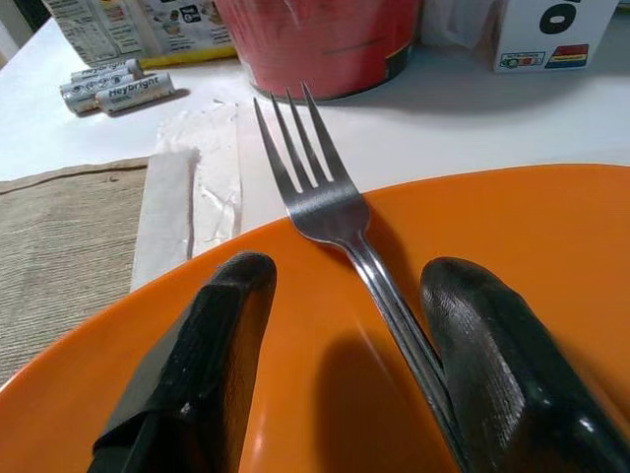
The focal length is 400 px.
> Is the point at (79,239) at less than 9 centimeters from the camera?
No.
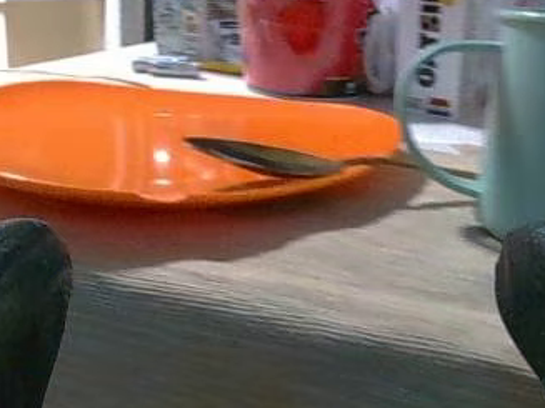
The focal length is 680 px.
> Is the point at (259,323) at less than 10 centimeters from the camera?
No.
